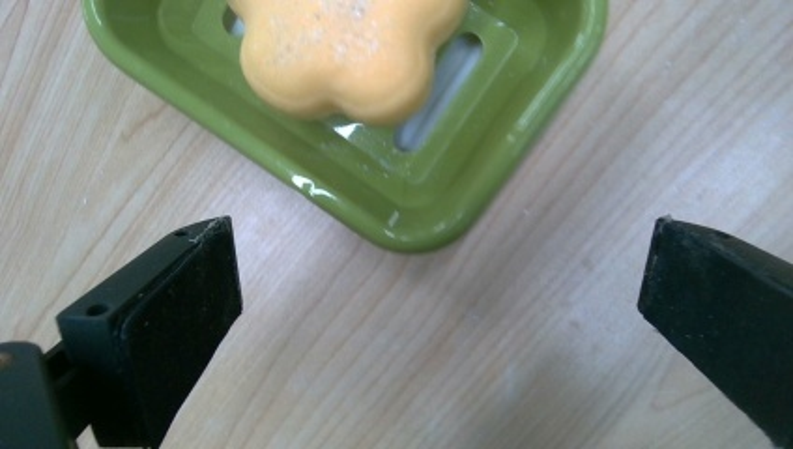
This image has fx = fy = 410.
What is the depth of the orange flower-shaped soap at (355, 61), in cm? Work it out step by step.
Actual span ≈ 4.9 cm
Edge pixels: (240, 61), (432, 61)
Span in the image = 432 − 240 = 192 px
Depth = focal length × actual span / span in the image = 410 × 4.9 / 192 = 10.5 cm
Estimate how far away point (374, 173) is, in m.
0.132
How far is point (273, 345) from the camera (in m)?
0.165
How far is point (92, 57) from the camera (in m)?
0.153
